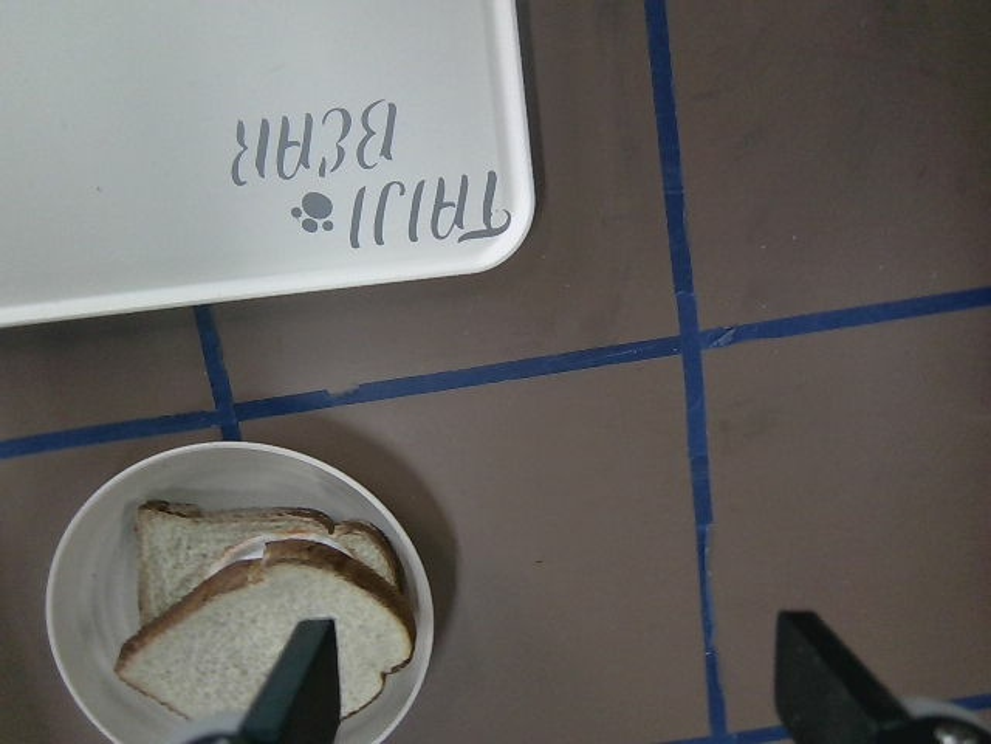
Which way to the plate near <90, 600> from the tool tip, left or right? left
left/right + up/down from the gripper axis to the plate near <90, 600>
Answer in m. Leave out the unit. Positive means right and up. (-0.232, -0.085)
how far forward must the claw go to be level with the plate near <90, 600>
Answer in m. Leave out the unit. 0.217
